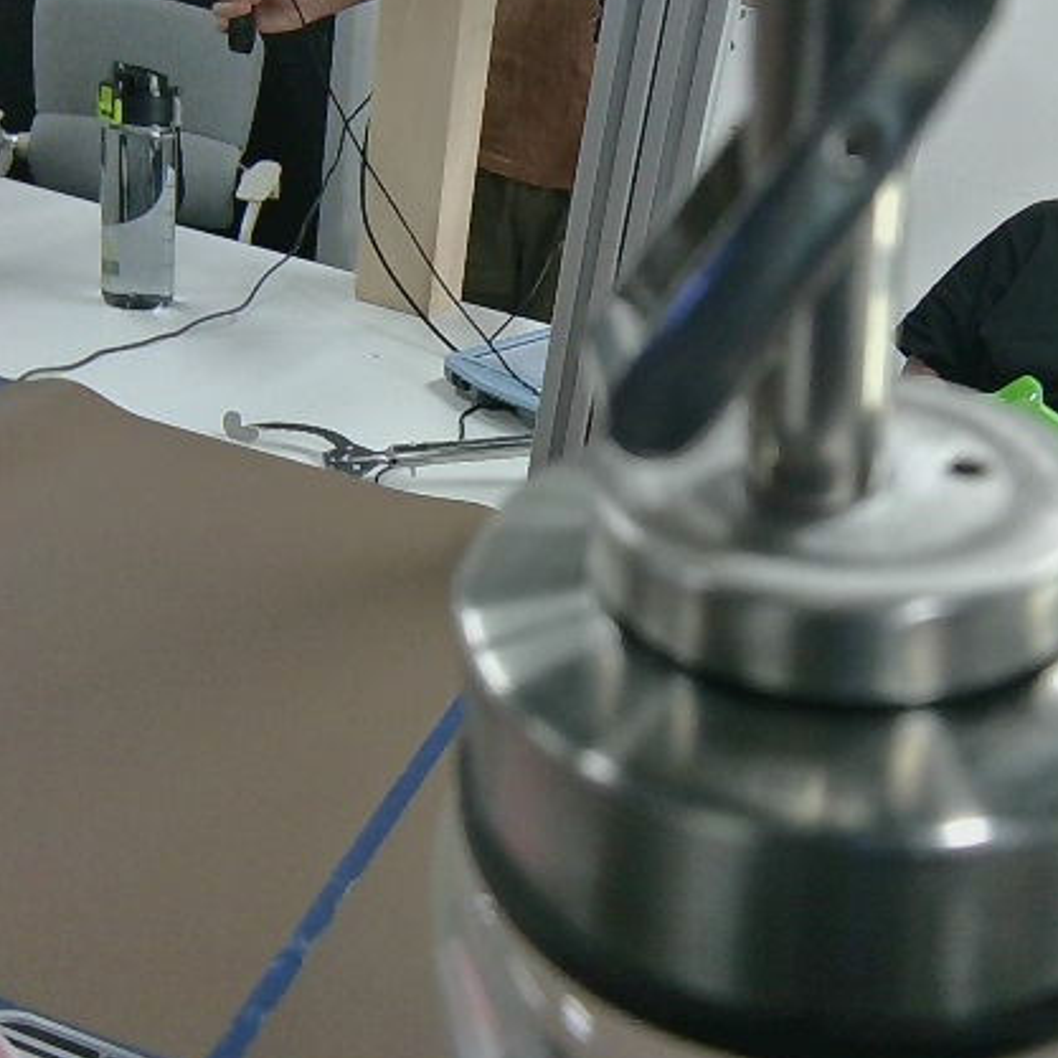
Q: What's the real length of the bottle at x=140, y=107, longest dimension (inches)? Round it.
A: 9
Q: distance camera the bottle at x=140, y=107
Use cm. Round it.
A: 111
